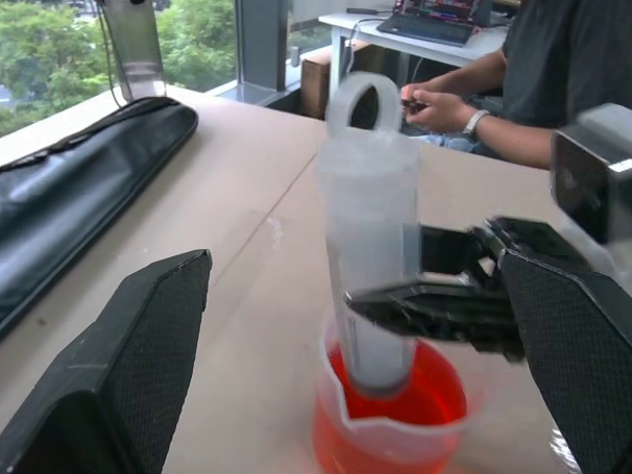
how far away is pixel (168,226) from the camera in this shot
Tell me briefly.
Pixel (168,226) is at a depth of 0.402 m.

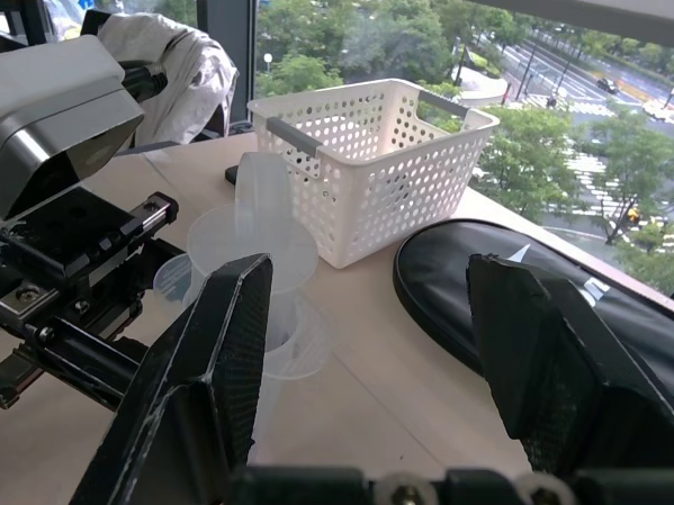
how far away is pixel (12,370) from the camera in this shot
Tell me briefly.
Pixel (12,370) is at a depth of 0.151 m.

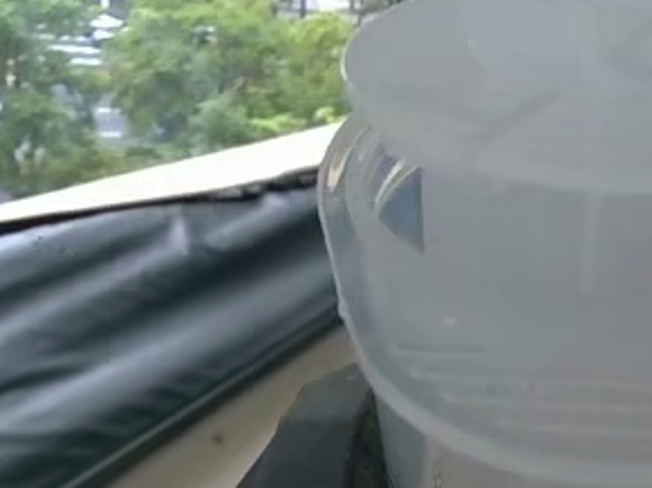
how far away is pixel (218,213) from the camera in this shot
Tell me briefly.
Pixel (218,213) is at a depth of 0.512 m.

